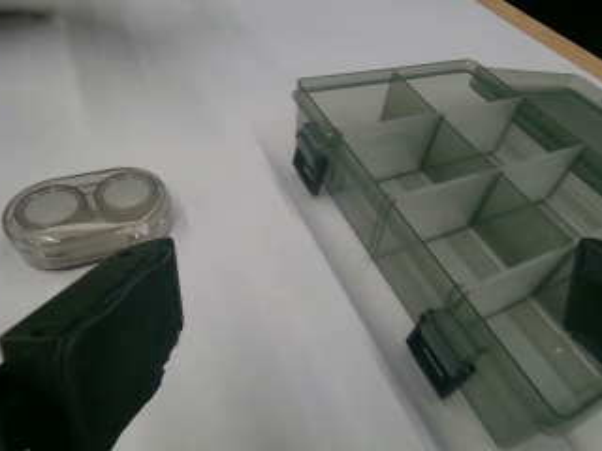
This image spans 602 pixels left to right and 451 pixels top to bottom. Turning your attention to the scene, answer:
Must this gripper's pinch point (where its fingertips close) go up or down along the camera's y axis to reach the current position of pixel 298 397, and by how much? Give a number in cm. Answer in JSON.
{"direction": "down", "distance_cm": 5.8}

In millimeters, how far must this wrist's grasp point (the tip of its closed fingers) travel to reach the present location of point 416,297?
66

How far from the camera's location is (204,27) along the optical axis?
0.35 m

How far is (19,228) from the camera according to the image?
17.5 centimetres

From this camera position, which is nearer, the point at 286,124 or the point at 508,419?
the point at 508,419

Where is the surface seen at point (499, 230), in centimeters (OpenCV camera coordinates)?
(10.0, 0.2, 19.6)

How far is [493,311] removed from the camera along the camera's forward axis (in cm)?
17.8

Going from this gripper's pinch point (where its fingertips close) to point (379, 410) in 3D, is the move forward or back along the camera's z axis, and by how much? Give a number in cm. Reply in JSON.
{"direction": "forward", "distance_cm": 4.1}

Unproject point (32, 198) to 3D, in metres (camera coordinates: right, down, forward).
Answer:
(-0.114, -0.012, 0.186)

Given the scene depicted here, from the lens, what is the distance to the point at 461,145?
20.4 cm

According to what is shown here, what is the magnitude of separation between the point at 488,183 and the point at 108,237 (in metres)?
0.17

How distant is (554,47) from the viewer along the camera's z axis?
0.43 meters

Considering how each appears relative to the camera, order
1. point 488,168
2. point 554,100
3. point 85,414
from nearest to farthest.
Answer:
point 85,414
point 488,168
point 554,100

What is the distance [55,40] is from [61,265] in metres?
0.21

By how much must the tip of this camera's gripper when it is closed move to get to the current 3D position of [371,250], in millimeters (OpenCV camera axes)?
(15, 6, 84)

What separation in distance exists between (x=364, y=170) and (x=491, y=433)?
11.5 centimetres

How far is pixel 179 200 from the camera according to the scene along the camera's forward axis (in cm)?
21.6

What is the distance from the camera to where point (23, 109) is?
0.26 m

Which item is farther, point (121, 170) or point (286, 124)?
point (286, 124)

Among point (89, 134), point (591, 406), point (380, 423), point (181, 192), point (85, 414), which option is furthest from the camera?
point (89, 134)

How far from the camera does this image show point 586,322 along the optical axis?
77mm

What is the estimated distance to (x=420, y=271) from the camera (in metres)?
0.16

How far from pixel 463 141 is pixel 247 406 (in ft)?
0.52

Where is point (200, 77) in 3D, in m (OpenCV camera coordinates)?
(-0.070, -0.105, 0.296)

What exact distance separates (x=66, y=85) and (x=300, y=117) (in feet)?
0.52

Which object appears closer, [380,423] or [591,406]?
[591,406]

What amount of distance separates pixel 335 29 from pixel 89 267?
30.2cm
